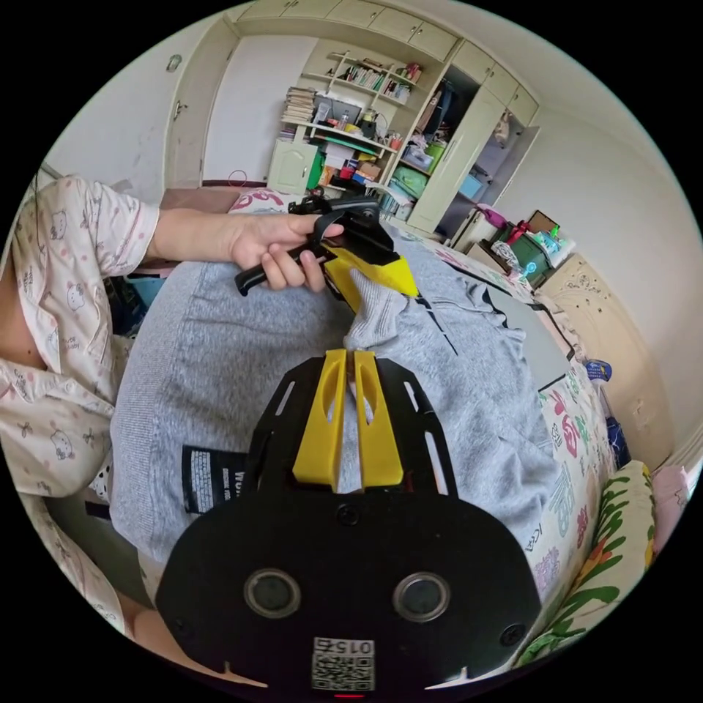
Between point [466, 274] and point [493, 207], which is at greater depth? Answer in JSON.
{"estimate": "point [493, 207]"}
Checking: how far is point [201, 485] from my camera right now? Use centimeters. A rough figure will do. Answer in JSON.
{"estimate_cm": 18}
Which one is deeper in the image, point [198, 309] or point [252, 195]? Answer in JSON.
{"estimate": "point [252, 195]"}
Depth-wise, which is further back, point [442, 228] or point [532, 378]? Answer in JSON.
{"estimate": "point [442, 228]"}
For the log: distance between point [466, 274] and point [532, 378]? Use centimeters. A rough figure will do. Answer in JSON.
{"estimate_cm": 68}
Let me check the distance from point [201, 485] to point [493, 207]. Use centimeters. A rough figure will do. Answer in JSON.
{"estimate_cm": 456}
